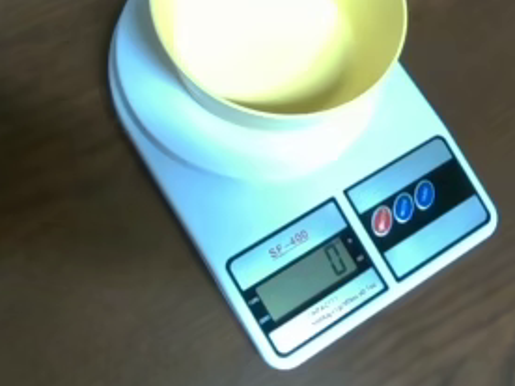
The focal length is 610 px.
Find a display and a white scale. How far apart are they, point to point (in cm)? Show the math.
Display: pixel (325, 265), depth: about 30.8 cm
White scale: pixel (329, 215), depth: about 31.3 cm
Gap across the image: about 2.5 cm
Depth gap = 31.3 - 30.8 = 0.5 cm
Total distance = sqrt(gap across the image^2 + depth gap^2) = sqrt(2.5^2 + 0.5^2) = 2.5 cm
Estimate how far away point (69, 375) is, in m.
0.30
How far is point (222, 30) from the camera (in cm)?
31.0
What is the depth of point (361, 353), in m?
0.32
